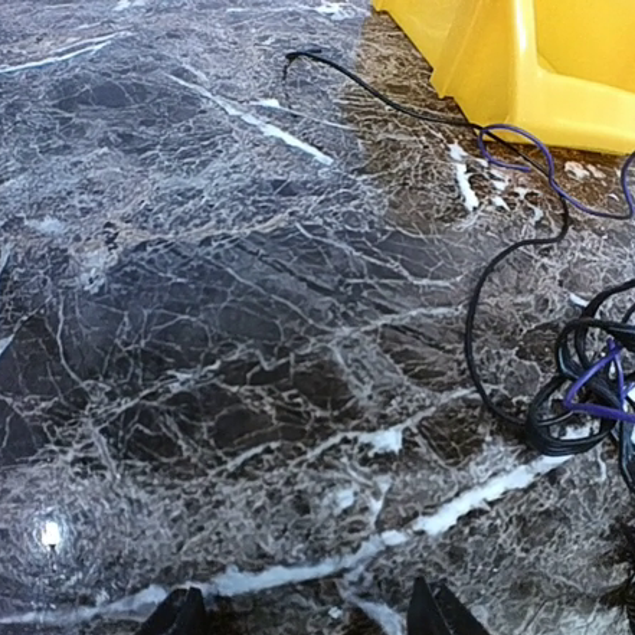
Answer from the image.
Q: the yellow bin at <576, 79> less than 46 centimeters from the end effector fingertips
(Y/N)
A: Y
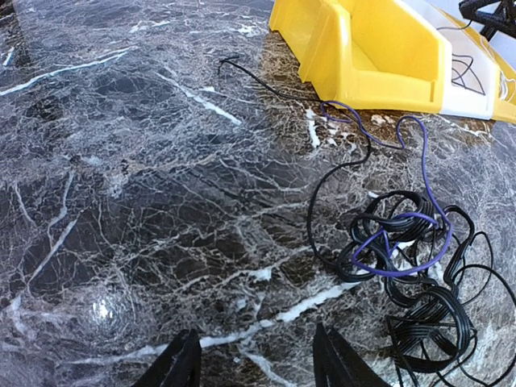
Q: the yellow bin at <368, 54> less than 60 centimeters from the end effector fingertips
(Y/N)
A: Y
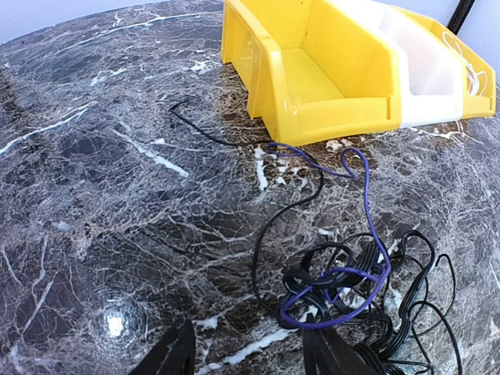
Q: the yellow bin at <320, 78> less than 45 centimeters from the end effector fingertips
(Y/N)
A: Y
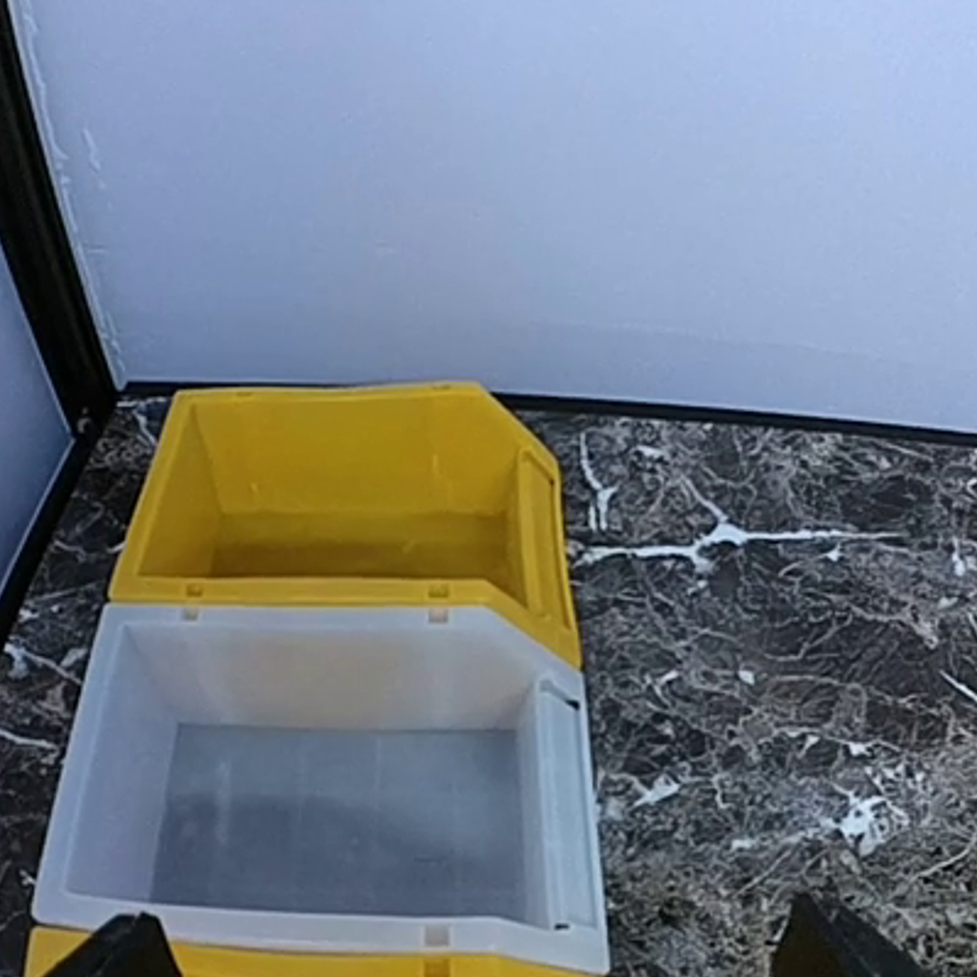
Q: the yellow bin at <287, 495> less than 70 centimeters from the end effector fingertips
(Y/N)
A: Y
